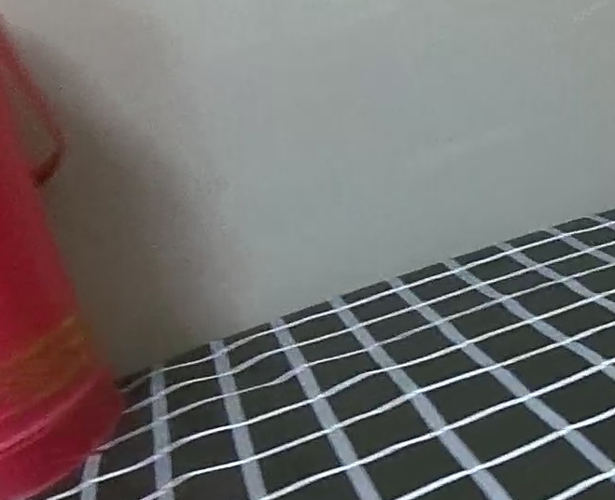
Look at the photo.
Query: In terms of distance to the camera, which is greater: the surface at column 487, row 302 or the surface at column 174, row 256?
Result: The surface at column 174, row 256
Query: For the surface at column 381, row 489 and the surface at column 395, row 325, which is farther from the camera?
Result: The surface at column 395, row 325
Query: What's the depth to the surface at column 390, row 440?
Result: 329 millimeters
